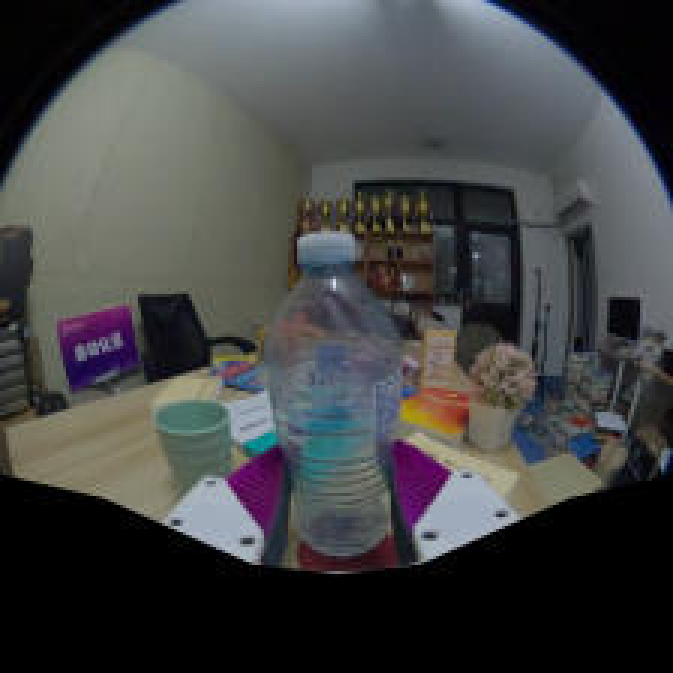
**How far is the surface at 431,322 from where the picture was taken?**
around 9.7 feet

**From the viewpoint of this shot, is the upright bottle at 334,392 under 0.2 feet away? (Y/N)**
N

**distance from camera to the green cup at 196,440?**
around 0.7 feet

**Find the depth of the surface at 196,350.**
around 5.2 feet

**The surface at 428,313 — depth?**
around 10.3 feet

**How far from the camera would you say the surface at 217,292 is?**
around 7.3 feet

